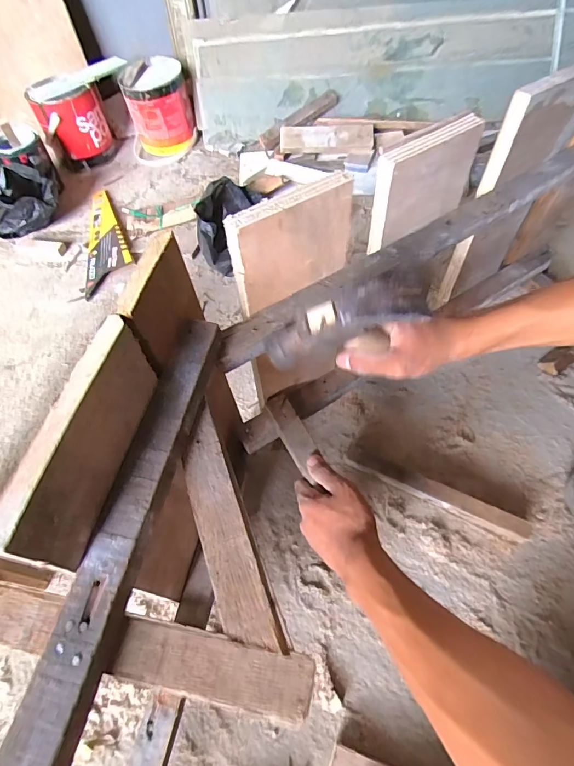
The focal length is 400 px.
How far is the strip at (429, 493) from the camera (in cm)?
53.1
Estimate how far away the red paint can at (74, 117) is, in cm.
100.3
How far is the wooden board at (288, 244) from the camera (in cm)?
34.5
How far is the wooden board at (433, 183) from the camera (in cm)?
39.2
